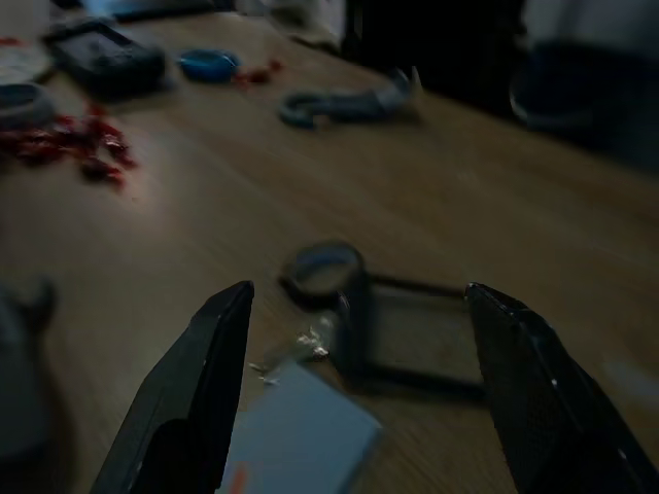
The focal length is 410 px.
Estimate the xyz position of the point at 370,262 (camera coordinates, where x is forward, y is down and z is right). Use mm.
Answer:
(286, 10, 24)

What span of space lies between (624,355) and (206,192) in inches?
12.29

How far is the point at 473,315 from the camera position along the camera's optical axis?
0.356ft

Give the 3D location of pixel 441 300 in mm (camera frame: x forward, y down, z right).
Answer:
(255, 31, 65)

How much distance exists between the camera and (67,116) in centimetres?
43.7

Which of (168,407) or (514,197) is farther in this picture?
(514,197)

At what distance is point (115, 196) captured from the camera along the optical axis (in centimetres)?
34.4

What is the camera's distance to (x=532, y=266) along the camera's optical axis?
11.20 inches

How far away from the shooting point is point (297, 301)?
0.259m

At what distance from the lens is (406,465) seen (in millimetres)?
187

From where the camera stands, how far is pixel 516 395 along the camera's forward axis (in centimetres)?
8.2

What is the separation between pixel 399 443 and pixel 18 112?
0.481 meters

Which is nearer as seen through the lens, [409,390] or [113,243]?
[409,390]

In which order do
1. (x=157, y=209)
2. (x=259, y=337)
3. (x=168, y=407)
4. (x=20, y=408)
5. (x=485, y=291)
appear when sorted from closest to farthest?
(x=168, y=407) → (x=485, y=291) → (x=20, y=408) → (x=259, y=337) → (x=157, y=209)

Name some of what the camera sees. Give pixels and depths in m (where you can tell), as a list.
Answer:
- pale card (299, 438): 0.196 m
- dark-framed tag (418, 334): 0.237 m
- small ring (324, 270)
- keys (292, 343): 0.236 m

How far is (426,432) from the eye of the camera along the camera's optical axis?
198mm

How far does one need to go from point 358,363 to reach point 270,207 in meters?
0.161

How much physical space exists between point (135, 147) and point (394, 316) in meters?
0.314
